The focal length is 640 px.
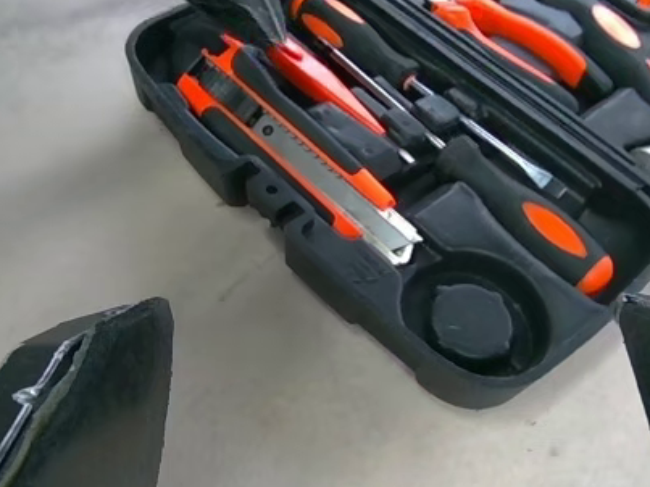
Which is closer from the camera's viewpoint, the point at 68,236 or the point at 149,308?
the point at 149,308

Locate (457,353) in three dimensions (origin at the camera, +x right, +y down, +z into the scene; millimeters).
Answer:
(47, 39, 227)

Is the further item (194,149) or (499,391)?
(194,149)

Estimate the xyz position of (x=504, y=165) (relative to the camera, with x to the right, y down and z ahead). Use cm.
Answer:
(7.8, -3.4, 28.1)

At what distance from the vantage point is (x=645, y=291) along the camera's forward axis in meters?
0.27

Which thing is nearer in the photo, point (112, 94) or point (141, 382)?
point (141, 382)

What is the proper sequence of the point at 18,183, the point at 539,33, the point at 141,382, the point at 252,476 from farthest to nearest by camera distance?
the point at 539,33 > the point at 18,183 > the point at 252,476 > the point at 141,382

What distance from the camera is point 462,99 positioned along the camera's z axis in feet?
0.95

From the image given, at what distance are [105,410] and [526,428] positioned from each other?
0.603ft

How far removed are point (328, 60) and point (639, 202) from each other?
153mm

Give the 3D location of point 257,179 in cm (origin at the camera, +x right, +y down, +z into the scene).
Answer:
(-2.7, -2.5, 25.6)

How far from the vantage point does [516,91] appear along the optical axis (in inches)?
11.60

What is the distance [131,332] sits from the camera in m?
0.09

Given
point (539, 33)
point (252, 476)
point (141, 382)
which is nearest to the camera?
point (141, 382)

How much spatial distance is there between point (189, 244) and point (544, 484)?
156mm

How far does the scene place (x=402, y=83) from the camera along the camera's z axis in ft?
0.97

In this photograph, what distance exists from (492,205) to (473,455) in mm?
101

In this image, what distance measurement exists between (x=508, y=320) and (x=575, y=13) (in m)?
0.19

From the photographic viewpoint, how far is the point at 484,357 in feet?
0.74

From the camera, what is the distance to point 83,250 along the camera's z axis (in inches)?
9.77

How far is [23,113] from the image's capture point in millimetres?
283

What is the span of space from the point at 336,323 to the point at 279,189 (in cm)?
5.7

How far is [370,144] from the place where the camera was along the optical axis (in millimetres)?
267
